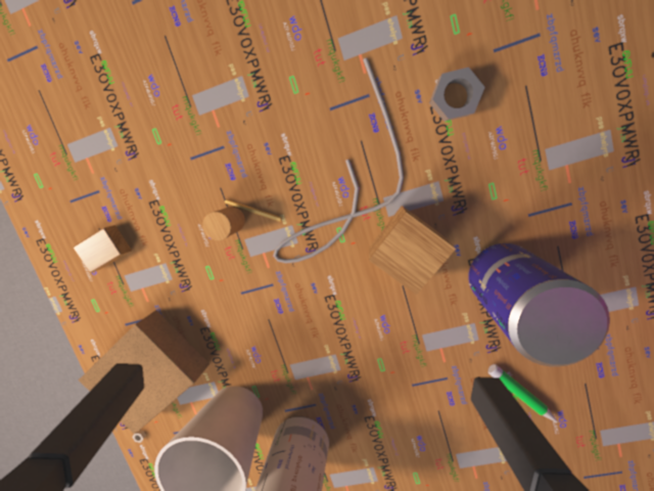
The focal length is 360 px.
1. Pick the farther one: the nut near x=467, y=84 or the cup near x=206, y=461.
cup
2. Pick the farther one: the can near x=539, y=305 or the point at x=146, y=145.
point at x=146, y=145
3. Pick the farther one: the cylinder near x=223, y=223 or the point at x=132, y=259.
point at x=132, y=259
4. What's the distance from my viewpoint to the point at x=254, y=85? Use cm. Number only.
36
5. depth of the point at x=622, y=164
Use cm. Number only.
33
6. Tell me the distance from the viewpoint to the cube near x=410, y=250. Use cm. Number only.
32
